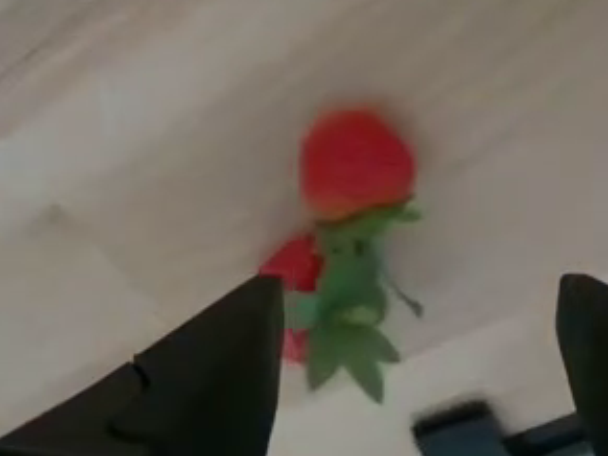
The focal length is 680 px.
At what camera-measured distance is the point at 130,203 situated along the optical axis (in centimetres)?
17.6

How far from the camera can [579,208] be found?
0.156 meters

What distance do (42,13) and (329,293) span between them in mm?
89

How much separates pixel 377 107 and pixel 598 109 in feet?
0.161

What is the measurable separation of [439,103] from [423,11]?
0.83 inches

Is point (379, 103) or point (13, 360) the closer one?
point (379, 103)

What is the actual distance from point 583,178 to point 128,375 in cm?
11.7

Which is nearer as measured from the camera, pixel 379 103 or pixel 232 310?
pixel 232 310

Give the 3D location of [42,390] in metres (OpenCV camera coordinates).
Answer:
(-0.080, 0.050, 0.219)

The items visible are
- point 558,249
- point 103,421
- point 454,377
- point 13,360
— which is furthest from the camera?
point 13,360

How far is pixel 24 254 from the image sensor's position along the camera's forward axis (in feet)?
0.624

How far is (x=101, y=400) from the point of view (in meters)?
0.069

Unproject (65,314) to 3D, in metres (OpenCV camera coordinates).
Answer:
(-0.067, 0.024, 0.200)

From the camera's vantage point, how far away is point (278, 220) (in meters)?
0.172

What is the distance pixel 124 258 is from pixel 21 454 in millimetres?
146

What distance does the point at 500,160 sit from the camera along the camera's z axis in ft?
0.502

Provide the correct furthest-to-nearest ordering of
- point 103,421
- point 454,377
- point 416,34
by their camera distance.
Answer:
point 454,377 > point 416,34 > point 103,421

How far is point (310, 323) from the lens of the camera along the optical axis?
0.158 metres

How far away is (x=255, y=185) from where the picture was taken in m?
0.167

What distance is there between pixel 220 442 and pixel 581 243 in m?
0.116

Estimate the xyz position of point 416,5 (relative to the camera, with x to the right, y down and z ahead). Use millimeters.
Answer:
(24, -46, 137)

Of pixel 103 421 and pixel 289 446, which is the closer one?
pixel 103 421

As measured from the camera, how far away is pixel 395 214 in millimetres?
159
